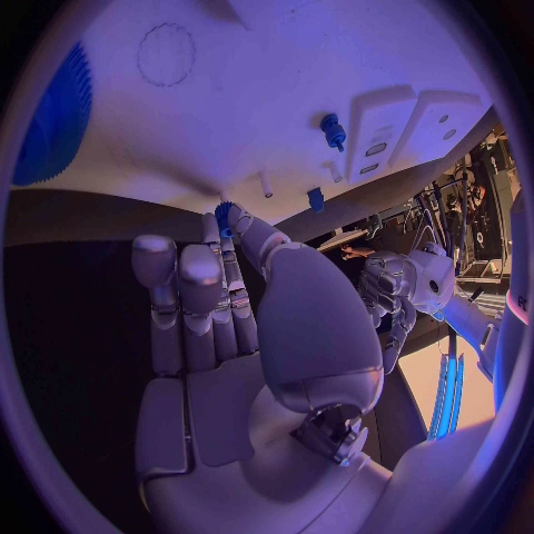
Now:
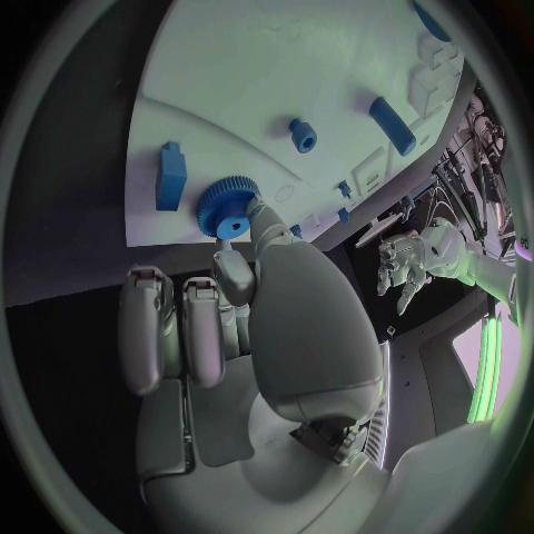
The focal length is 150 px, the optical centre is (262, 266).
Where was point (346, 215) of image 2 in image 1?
[320, 202]
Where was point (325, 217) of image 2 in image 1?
[286, 192]
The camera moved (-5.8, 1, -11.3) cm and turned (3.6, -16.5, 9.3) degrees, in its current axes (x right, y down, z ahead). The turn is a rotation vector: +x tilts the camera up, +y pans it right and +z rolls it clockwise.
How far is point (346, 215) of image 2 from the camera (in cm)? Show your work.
Match in image 1: (320, 202)
Lens distortion: too large to triangulate
Depth ~ 26.7 cm
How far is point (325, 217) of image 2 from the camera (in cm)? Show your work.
Match in image 1: (286, 192)
Lens distortion: too large to triangulate
Depth ~ 27.4 cm
